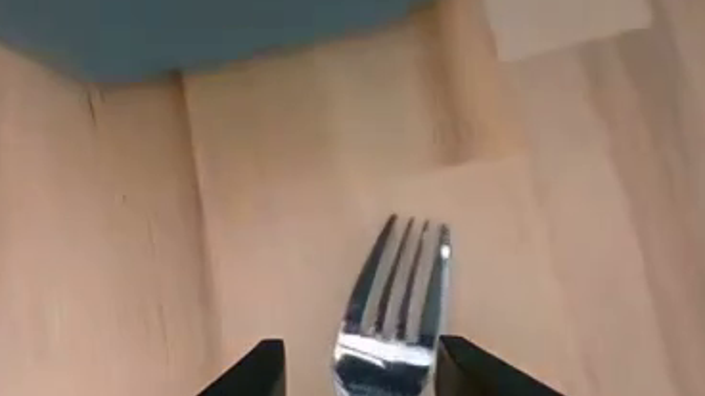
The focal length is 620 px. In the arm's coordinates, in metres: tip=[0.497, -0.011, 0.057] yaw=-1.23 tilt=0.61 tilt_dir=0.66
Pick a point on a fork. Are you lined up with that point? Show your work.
Fork: at (386, 331)
Spot straight below the gripper: (389, 366)
Offset right in the image ≈ 0.000 m
Offset up in the image ≈ 0.009 m
Image right, in the arm's axes = (cos(yaw), sin(yaw)) = (cos(-1.23), sin(-1.23)) = (0.334, -0.942)
Image up, in the arm's axes = (-sin(yaw), cos(yaw)) = (0.942, 0.334)
Move = offset right * image right + offset up * image up = 0.000 * (0.334, -0.942) + 0.009 * (0.942, 0.334) = (0.008, 0.003) m
Target = tip + move = (0.497, -0.011) + (0.008, 0.003) = (0.505, -0.008) m
Distance to move = sqrt(0.008^2 + 0.003^2) = 0.009 m
Lined up (within 0.02 m)? 0.009 < 0.02, so yes
